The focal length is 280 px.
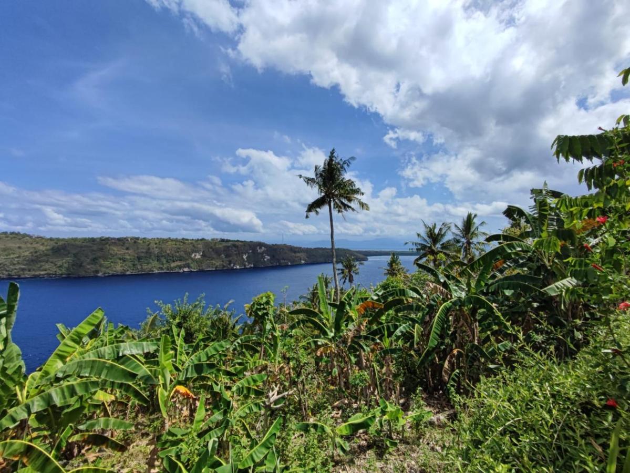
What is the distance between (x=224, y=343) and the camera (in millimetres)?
5426

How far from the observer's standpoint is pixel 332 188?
24719 mm

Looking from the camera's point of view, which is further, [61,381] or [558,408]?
[61,381]

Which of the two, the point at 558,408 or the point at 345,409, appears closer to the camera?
the point at 558,408

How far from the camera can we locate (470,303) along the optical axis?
18.8 feet

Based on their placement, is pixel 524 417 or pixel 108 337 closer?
pixel 524 417

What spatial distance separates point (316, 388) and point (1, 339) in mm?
5490

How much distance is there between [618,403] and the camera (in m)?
1.89

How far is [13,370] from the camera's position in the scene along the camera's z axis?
3410 mm

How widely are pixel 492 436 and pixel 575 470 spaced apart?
49cm

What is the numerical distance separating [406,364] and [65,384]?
6.66m

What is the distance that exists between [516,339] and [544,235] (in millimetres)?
2744

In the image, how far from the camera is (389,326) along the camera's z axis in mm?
6723

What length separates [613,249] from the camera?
2.83 meters

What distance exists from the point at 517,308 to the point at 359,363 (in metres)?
3.84

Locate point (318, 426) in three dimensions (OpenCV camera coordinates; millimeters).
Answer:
(51, 3046, 4484)

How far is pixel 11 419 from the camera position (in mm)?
3223

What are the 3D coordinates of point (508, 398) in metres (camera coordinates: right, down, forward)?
(1.90, 1.59, 2.74)

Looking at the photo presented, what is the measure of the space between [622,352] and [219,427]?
4762mm

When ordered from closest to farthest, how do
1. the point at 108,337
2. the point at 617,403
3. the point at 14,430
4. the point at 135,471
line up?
the point at 617,403
the point at 14,430
the point at 135,471
the point at 108,337

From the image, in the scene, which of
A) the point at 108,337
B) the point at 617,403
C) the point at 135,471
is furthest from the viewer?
the point at 108,337

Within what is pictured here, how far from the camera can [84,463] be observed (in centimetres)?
504

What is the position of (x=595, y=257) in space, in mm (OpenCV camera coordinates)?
(2897, 215, 2893)
